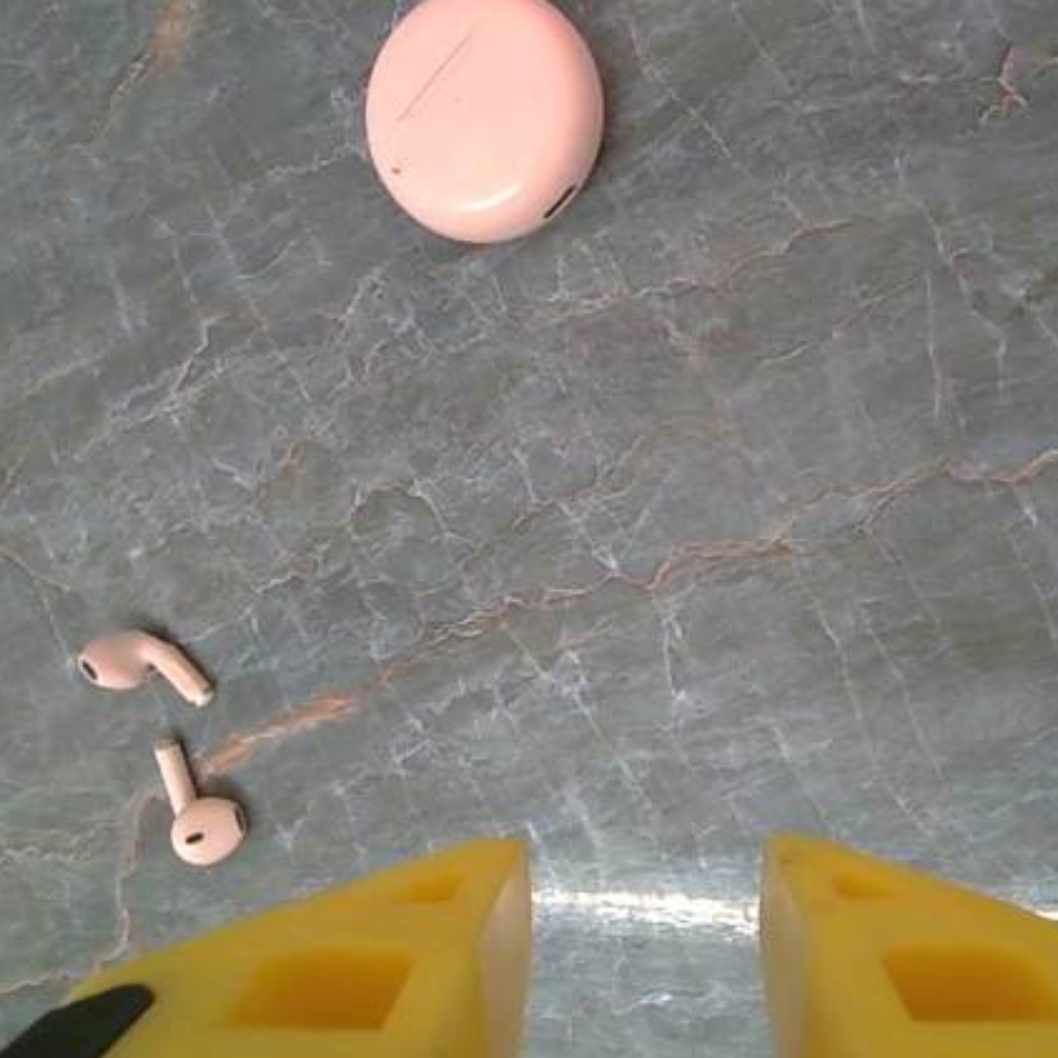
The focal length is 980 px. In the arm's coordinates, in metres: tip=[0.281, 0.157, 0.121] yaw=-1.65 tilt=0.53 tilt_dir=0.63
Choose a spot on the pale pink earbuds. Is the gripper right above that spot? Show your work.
Pale pink earbuds: pixel (146, 663)
Where the gripper would land: (840, 659)
Gap right in the picture ~ -0.172 m
Gap up in the picture ~ -0.013 m
Picture right, in the arm's axes = (cos(yaw), sin(yaw)) = (cos(-1.65), sin(-1.65)) = (-0.079, -0.997)
Picture up, in the arm's axes = (-sin(yaw), cos(yaw)) = (0.997, -0.079)
Move = gap right * picture right + gap up * picture up = -0.172 * (-0.079, -0.997) + (-0.013) * (0.997, -0.079) = (0.001, 0.173) m
Target = tip + move = (0.281, 0.157) + (0.001, 0.173) = (0.282, 0.330) m
Length of the move = sqrt(0.001**2 + 0.173**2) = 0.173 m
Lined up (within 0.02 m)? 0.173 >= 0.02, so no
